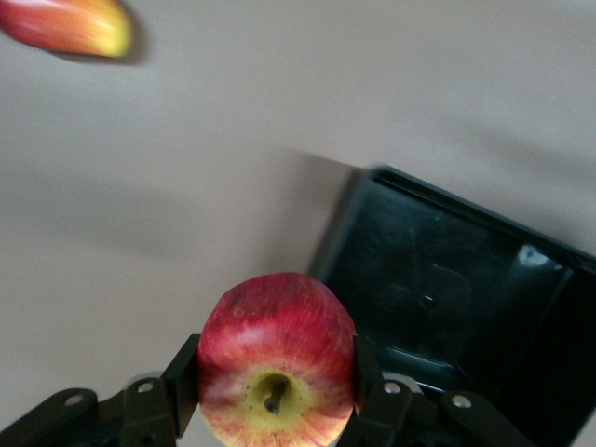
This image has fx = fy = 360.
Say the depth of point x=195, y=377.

14.4 centimeters

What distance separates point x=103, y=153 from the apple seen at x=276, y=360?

33.0 centimeters

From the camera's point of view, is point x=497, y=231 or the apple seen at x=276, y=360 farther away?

point x=497, y=231

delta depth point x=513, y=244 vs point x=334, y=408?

28.0 centimeters

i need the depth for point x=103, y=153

36.8 centimeters

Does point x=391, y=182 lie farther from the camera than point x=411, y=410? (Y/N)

Y

